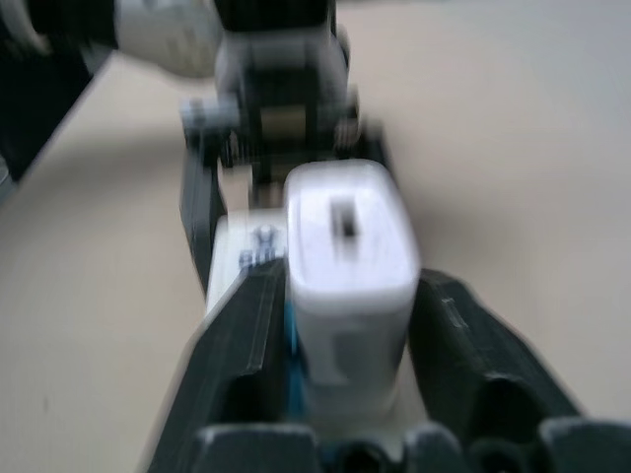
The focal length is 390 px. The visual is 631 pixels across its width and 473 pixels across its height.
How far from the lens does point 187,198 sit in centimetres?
15.1

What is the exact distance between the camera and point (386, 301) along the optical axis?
69 mm

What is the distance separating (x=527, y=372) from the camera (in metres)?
0.061

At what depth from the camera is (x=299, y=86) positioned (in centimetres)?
15.8

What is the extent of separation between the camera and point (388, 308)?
0.229ft

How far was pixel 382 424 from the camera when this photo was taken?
0.096m

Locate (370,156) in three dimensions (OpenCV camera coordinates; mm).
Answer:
(26, -35, 169)

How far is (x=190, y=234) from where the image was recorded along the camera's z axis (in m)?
0.143

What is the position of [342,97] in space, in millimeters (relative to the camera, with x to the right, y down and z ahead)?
(14, -61, 168)

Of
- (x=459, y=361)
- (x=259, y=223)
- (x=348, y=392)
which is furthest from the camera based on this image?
(x=259, y=223)

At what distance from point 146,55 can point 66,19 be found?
39mm

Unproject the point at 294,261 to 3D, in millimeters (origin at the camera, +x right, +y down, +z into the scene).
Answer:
(-3, 5, 74)

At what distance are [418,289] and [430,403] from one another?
0.023 meters

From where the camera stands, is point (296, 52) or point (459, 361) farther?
point (296, 52)

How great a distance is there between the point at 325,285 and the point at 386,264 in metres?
0.012

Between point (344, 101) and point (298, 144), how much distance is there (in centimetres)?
2.7

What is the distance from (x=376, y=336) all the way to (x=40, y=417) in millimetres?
125

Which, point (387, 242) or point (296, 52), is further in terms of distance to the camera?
point (296, 52)

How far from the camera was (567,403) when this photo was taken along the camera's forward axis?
0.193 ft

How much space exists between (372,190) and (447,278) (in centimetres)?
2.5

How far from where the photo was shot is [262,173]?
0.183 metres

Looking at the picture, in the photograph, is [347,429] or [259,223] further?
[259,223]

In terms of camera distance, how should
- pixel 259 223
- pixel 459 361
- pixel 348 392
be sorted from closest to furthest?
pixel 459 361 < pixel 348 392 < pixel 259 223
